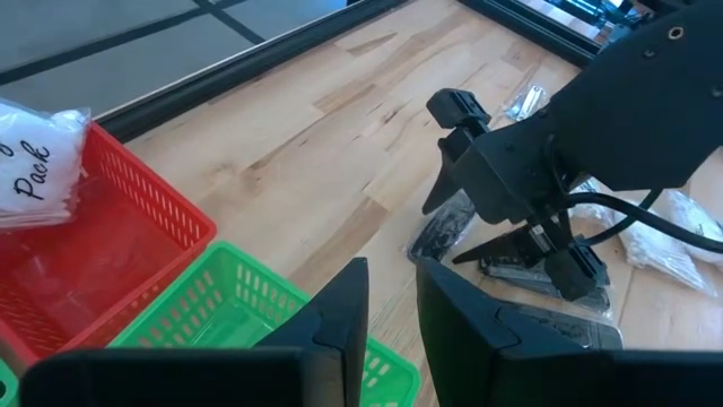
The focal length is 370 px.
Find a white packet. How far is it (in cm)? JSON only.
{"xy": [34, 164], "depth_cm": 22.6}
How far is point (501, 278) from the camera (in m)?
0.33
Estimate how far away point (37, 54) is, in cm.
154.4
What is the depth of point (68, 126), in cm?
24.7
